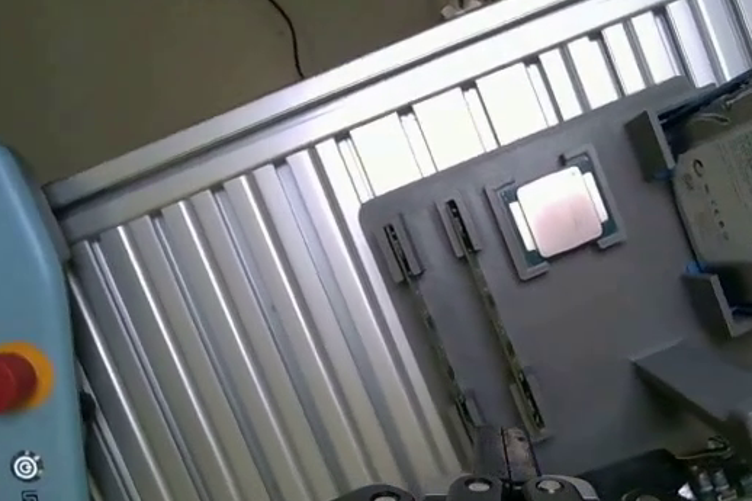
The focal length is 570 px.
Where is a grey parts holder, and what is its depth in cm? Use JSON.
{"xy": [527, 339], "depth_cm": 33.1}
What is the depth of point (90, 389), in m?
0.345
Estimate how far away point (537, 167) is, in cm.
32.7
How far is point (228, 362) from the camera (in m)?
0.345
